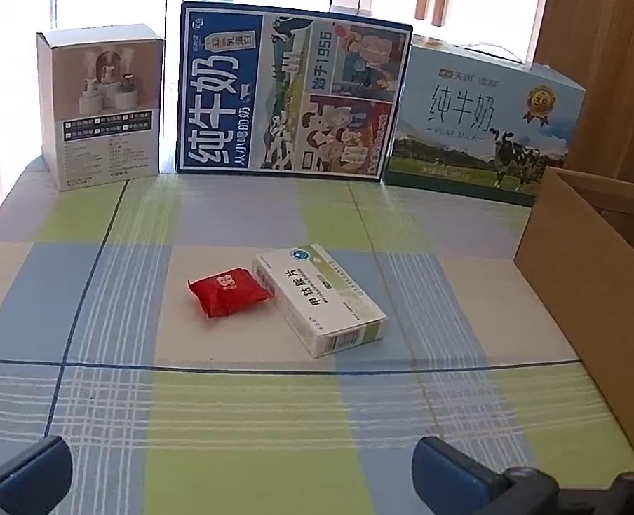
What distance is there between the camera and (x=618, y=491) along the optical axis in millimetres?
80

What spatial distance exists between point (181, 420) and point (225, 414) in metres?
0.032

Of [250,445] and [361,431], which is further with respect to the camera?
[361,431]

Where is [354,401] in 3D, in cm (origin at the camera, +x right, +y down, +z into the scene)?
(3.0, 10.8, 38.9)

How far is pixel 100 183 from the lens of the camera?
59.8cm

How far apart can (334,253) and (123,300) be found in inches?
8.85

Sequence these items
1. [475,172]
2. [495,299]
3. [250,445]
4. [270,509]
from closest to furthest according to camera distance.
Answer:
1. [270,509]
2. [250,445]
3. [495,299]
4. [475,172]

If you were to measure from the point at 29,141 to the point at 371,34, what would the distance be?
4.384 ft

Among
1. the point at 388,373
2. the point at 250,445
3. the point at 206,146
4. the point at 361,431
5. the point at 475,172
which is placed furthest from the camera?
the point at 475,172

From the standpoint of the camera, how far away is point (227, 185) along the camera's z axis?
0.647m

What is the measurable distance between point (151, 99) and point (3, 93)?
1.109 meters

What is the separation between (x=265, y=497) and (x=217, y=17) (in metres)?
0.500

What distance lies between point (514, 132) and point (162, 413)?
1.937 ft

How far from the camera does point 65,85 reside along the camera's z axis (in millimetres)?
509

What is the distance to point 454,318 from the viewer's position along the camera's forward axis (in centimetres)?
49.7

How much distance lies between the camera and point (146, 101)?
57.9 cm

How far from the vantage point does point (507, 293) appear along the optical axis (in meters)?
0.550

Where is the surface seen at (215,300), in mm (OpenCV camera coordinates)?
(-84, 36, 429)

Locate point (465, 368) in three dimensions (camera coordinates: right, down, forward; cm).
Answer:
(13.2, 9.4, 44.1)

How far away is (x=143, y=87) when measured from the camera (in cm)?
56.7

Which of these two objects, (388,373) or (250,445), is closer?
(250,445)

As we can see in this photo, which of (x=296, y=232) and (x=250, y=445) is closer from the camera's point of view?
(x=250, y=445)

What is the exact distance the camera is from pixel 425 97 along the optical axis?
0.657 meters
